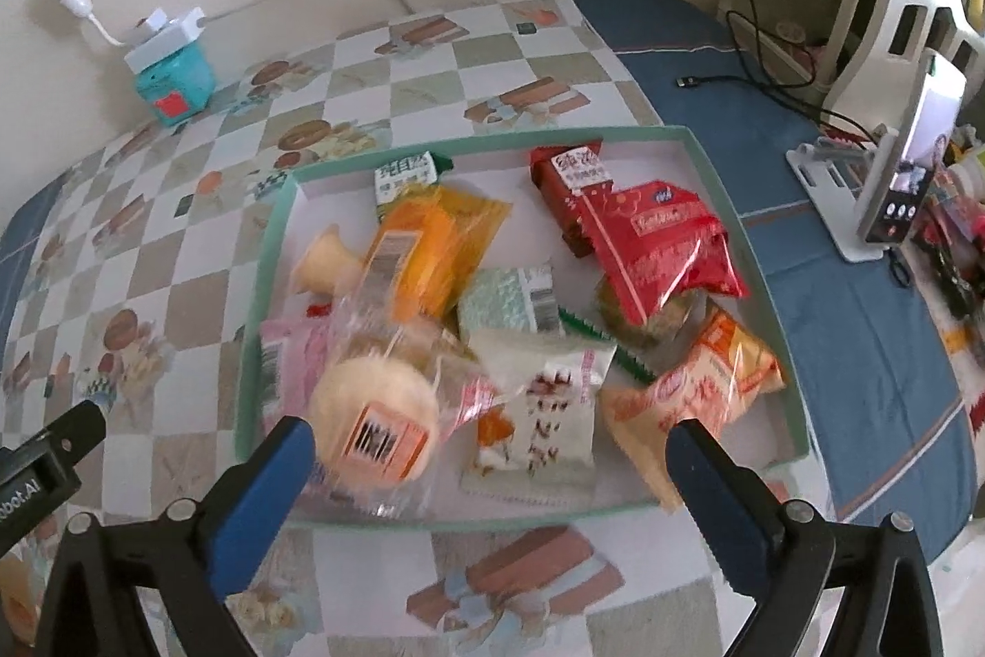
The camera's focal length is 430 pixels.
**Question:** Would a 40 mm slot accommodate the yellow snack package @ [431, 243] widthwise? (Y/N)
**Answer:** N.

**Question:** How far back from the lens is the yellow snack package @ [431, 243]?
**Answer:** 192 mm.

